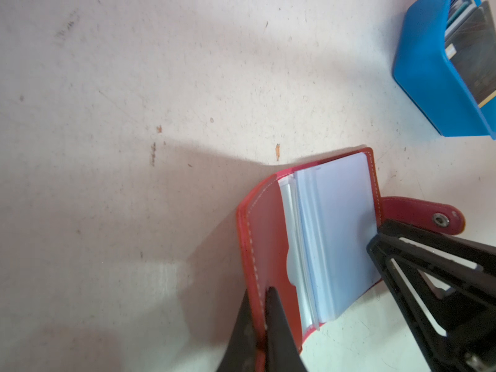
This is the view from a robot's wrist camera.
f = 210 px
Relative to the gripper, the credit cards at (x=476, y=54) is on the right.
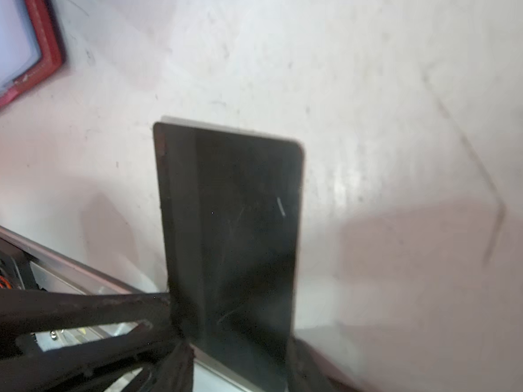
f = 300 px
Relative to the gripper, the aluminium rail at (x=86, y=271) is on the left.
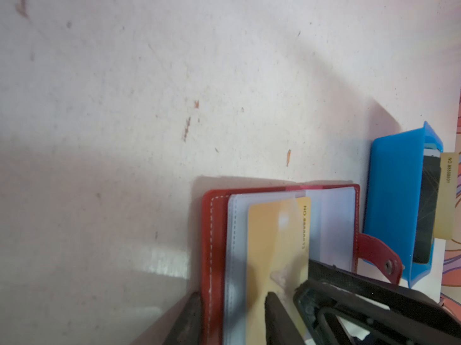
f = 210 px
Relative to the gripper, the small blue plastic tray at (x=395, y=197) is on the right.
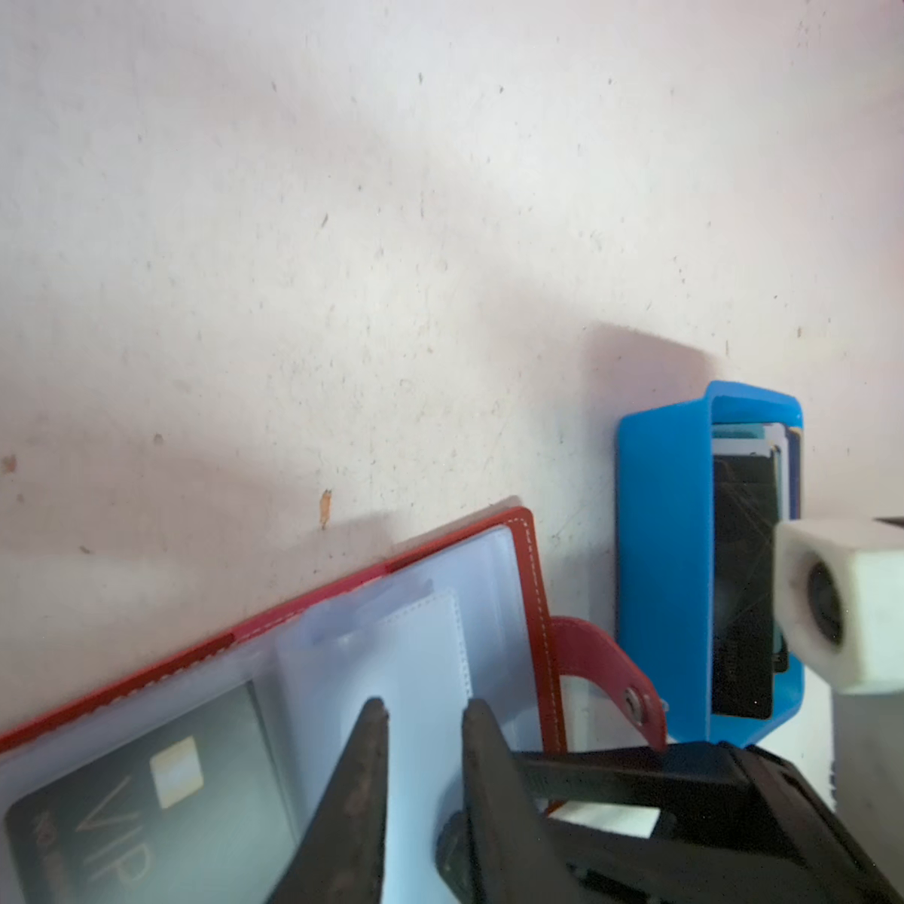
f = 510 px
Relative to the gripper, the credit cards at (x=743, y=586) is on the right.
